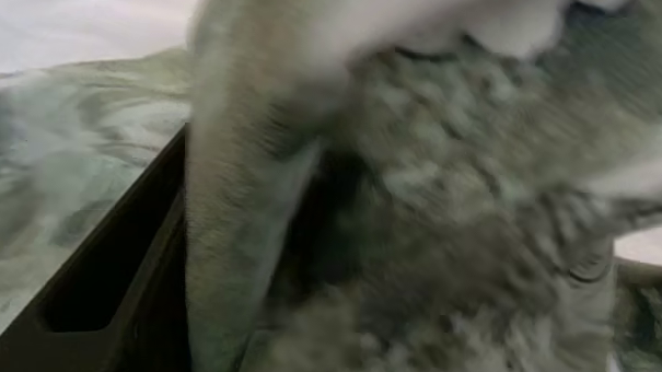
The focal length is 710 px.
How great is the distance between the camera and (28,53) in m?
0.37

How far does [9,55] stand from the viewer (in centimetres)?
37.1

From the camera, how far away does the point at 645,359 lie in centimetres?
28.2

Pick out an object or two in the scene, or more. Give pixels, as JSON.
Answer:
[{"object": "shirt", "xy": [476, 175]}]

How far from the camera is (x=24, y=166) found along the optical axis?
29.2 centimetres

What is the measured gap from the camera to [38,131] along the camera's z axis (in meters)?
0.29

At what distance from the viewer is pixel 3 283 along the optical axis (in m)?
0.28
